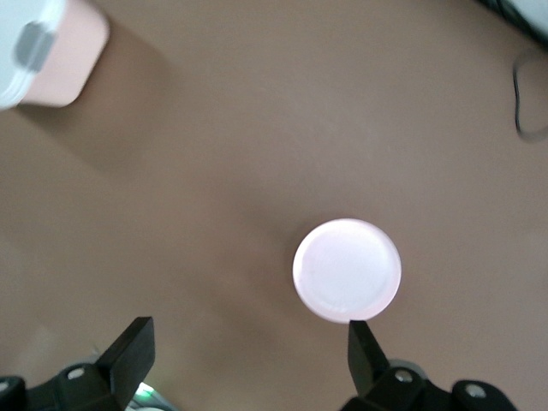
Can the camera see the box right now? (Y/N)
Y
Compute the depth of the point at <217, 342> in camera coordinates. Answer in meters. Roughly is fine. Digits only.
0.65
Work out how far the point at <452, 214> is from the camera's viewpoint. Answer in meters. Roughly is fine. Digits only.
0.56
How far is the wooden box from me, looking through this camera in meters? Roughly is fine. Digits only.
Not in the image
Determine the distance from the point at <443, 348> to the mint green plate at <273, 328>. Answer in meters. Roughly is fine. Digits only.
No mint green plate visible
